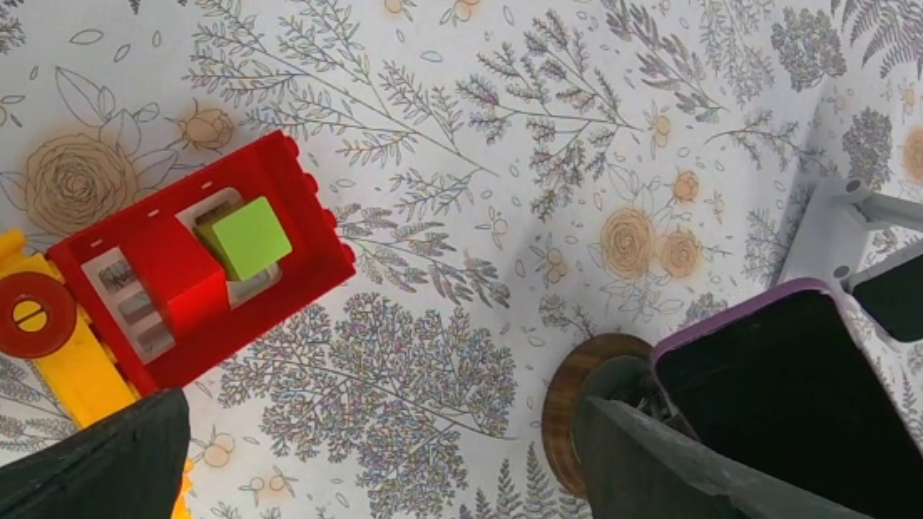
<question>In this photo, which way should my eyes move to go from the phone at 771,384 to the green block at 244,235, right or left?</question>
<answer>left</answer>
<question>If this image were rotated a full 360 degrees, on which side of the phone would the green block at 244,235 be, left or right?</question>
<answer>left</answer>
